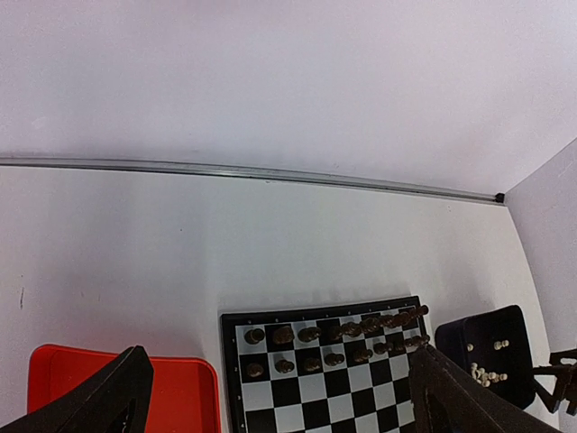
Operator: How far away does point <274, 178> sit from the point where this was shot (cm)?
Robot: about 46.8 centimetres
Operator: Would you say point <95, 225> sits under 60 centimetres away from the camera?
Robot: yes
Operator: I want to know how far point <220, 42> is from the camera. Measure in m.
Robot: about 0.276 metres
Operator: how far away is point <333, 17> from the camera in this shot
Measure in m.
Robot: about 0.263 metres
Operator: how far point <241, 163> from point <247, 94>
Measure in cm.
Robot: about 13.2 centimetres
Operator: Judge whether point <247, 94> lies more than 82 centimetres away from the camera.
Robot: no
